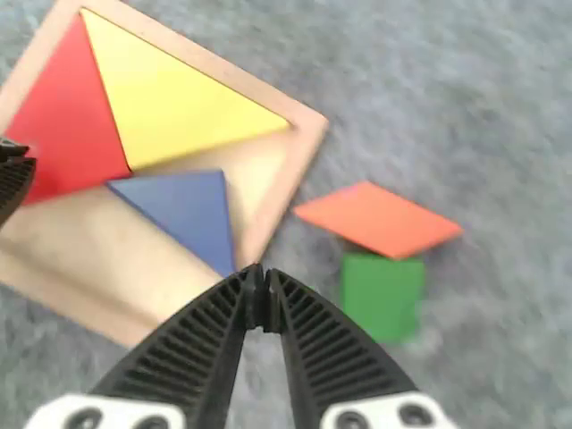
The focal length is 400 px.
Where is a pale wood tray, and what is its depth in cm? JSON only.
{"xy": [301, 144], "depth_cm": 17.2}
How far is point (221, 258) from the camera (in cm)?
16.1
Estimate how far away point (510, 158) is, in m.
0.19
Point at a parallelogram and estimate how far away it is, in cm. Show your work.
Pixel: (380, 219)
Edge pixels: (365, 247), (390, 192)
Span in the image = sqrt((390 - 365)^2 + (247 - 192)^2) = 60 px
Actual span: about 2.6 cm
Distance = focal length * actual span / span in the image = 400 * 2.6 / 60 = 17.3 cm
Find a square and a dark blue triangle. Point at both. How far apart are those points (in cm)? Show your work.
Square: at (383, 293), depth: about 17.3 cm
Dark blue triangle: at (189, 210), depth: about 16.3 cm
Difference across the image: about 8.8 cm
Depth difference = 17.3 - 16.3 = 1.0 cm
Distance = sqrt(difference across the image^2 + depth difference^2) = sqrt(8.8^2 + 1.0^2) = 8.9 cm
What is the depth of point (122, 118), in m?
0.17
